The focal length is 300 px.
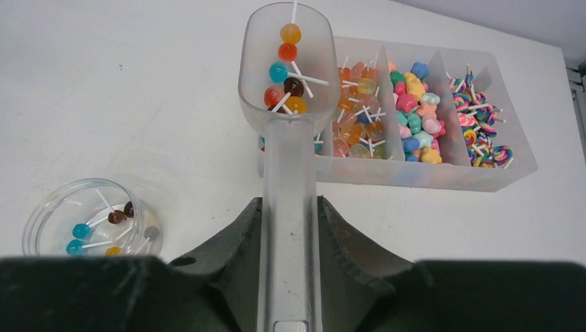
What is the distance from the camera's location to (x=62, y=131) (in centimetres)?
33.3

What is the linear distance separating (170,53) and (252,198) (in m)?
0.238

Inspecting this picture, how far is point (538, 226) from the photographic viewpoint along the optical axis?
334mm

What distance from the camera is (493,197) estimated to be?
346 mm

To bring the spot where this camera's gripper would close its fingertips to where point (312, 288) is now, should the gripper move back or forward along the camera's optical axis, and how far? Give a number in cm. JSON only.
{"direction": "back", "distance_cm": 3.7}

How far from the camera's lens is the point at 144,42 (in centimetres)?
40.5

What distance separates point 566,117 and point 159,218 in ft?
1.787

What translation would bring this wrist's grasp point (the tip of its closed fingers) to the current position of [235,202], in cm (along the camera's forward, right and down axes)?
(16.5, -6.0, 1.8)

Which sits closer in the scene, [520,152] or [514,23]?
[520,152]

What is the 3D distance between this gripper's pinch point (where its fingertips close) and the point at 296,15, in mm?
126

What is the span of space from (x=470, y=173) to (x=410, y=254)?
4.11 inches

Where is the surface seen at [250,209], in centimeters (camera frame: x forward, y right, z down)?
(12.4, -1.8, 1.7)

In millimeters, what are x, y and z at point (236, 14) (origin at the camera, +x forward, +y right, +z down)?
(447, -86, -232)

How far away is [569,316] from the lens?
30 mm

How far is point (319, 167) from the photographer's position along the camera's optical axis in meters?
0.305

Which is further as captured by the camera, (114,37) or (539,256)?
(114,37)

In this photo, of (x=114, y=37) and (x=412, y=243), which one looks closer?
(x=412, y=243)

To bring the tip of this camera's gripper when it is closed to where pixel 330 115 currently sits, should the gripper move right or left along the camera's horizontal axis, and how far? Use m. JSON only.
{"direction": "right", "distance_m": 0.022}

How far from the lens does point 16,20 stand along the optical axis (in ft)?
1.318

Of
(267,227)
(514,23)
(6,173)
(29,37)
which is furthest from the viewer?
(514,23)

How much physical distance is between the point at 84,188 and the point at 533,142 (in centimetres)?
54.1

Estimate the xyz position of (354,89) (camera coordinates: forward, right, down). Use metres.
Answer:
(0.361, 0.073, -0.096)

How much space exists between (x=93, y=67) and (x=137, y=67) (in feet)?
0.174

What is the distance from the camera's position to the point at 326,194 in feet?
1.079

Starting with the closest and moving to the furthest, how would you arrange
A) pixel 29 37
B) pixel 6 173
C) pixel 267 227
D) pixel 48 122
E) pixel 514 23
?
1. pixel 267 227
2. pixel 6 173
3. pixel 48 122
4. pixel 29 37
5. pixel 514 23

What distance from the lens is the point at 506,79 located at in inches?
17.26

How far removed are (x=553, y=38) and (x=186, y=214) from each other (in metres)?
0.605
